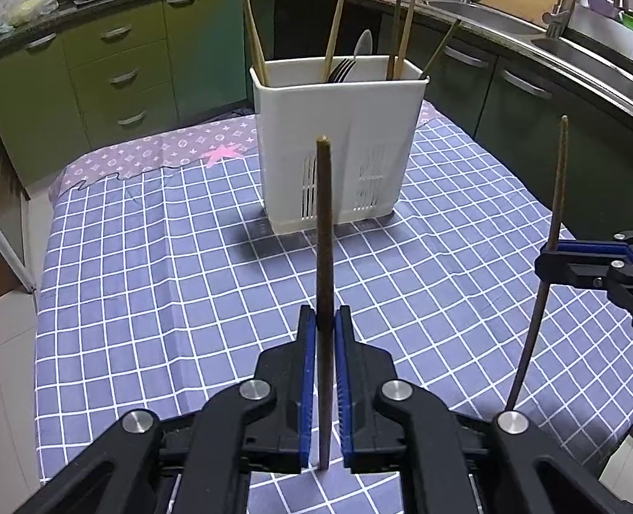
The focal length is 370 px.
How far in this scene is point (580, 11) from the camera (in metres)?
0.836

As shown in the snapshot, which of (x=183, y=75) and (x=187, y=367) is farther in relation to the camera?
(x=183, y=75)

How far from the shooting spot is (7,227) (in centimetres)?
105.5

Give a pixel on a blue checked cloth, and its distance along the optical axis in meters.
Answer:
(181, 290), 0.321 meters

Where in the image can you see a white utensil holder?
[340,145]

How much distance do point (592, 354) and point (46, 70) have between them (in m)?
1.826

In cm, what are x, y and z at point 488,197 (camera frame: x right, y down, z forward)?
(21.5, -7.2, 42.6)

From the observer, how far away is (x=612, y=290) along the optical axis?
0.137 m

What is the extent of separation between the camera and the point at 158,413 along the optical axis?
0.247 meters

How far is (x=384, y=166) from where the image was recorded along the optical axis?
33.6 cm

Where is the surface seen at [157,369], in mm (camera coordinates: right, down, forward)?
(-126, 92, 270)

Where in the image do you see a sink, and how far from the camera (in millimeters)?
(587, 54), 812 millimeters

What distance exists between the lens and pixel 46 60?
1.069m

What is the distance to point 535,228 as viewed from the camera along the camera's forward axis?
1.291ft

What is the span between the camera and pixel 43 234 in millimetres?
1296

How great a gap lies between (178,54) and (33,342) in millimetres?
1371

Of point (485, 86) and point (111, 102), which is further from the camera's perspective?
point (111, 102)

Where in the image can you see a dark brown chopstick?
[324,230]

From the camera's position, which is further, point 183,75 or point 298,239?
point 183,75

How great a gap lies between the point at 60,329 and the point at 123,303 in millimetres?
70

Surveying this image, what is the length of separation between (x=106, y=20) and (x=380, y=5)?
111.5 cm
